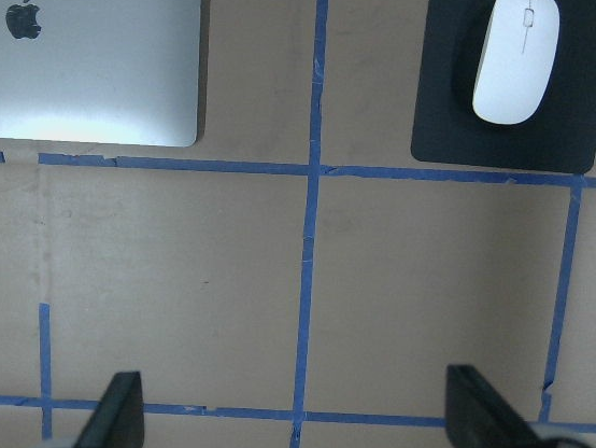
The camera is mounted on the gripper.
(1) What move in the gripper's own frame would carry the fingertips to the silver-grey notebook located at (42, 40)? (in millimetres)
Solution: left by 196 mm / up by 164 mm / forward by 291 mm
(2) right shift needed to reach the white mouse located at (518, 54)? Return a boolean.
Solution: true
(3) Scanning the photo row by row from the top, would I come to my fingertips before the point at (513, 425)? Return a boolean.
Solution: true
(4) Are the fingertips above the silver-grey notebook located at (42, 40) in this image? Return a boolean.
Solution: false
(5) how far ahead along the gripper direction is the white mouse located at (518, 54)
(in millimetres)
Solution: 269 mm
